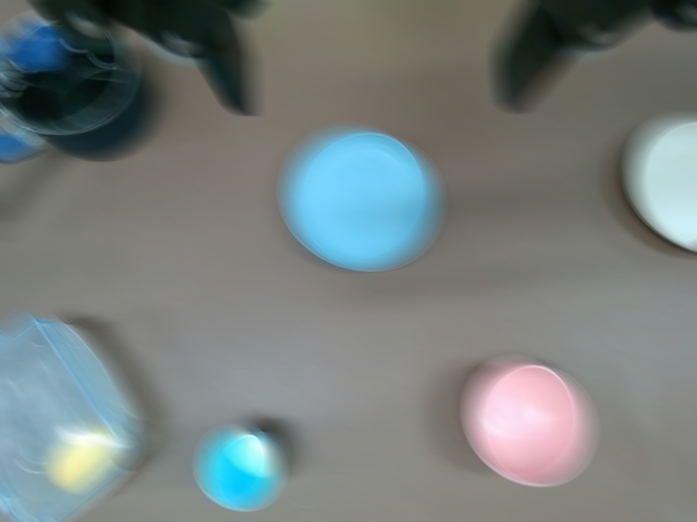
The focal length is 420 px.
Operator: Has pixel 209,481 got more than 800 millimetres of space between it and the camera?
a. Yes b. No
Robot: b.
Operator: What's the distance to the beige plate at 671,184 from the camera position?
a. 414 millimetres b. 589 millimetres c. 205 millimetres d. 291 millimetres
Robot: b.
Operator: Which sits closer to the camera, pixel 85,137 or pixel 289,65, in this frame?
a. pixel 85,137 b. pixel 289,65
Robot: a.
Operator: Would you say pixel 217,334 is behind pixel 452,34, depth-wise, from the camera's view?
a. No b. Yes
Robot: a.
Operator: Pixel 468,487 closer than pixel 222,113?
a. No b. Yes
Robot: b.
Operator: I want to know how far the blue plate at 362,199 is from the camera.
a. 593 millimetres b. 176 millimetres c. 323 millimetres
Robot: a.
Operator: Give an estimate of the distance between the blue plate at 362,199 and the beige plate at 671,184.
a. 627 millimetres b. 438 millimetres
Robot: b.
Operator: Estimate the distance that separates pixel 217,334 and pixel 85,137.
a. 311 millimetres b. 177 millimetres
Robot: a.
